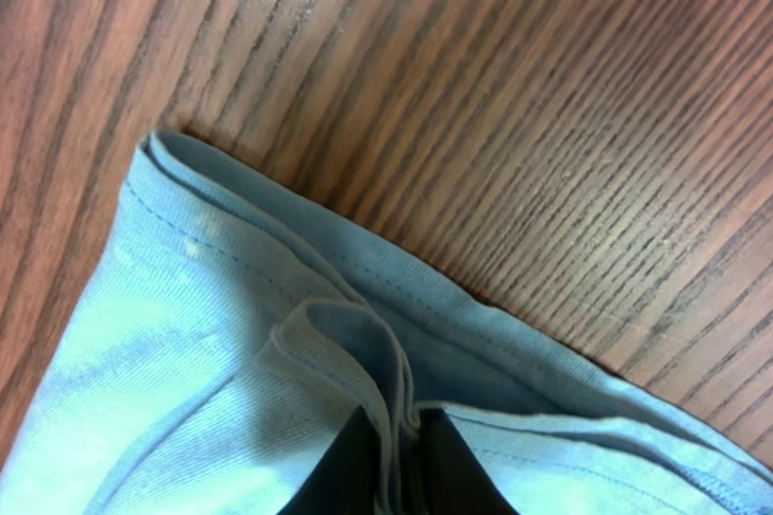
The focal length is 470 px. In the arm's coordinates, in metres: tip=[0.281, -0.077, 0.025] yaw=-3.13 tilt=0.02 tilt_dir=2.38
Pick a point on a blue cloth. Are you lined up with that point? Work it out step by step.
Blue cloth: pixel (262, 320)
Spot straight below the gripper: (397, 371)
Error right in the image: about -0.033 m
Error up in the image: about 0.010 m
Image right, in the arm's axes = (cos(yaw), sin(yaw)) = (cos(-3.13), sin(-3.13)) = (-1.000, -0.012)
Image up, in the arm's axes = (-sin(yaw), cos(yaw)) = (0.012, -1.000)
Move = error right * image right + error up * image up = -0.033 * (-1.000, -0.012) + 0.010 * (0.012, -1.000) = (0.033, -0.010) m
Goal = tip + move = (0.281, -0.077) + (0.033, -0.010) = (0.314, -0.087) m
Distance to move = sqrt(0.033^2 + (-0.010)^2) = 0.034 m
Lined up (within 0.02 m)? 0.034 >= 0.02, so no
